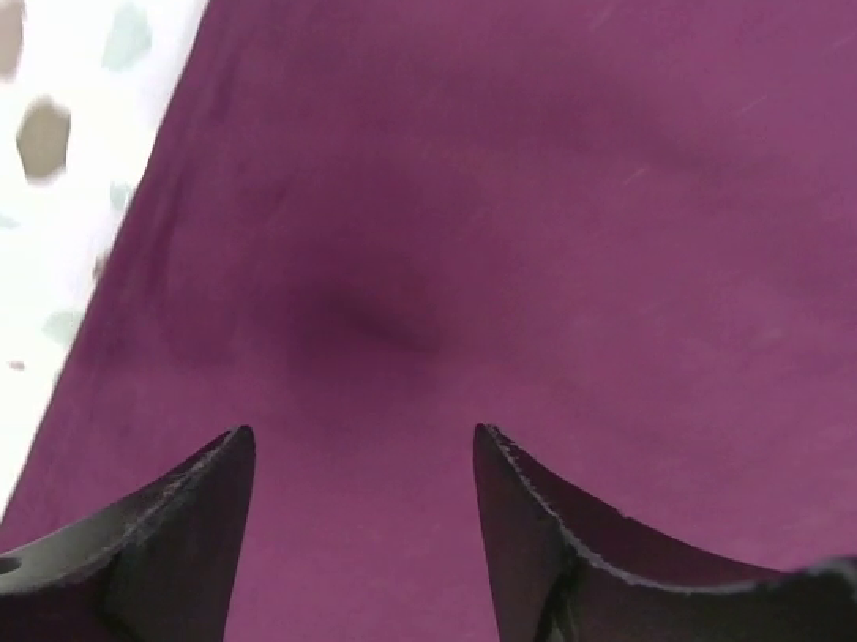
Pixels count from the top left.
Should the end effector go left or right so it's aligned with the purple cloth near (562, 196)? right
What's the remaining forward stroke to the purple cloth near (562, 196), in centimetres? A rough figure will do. roughly 5 centimetres
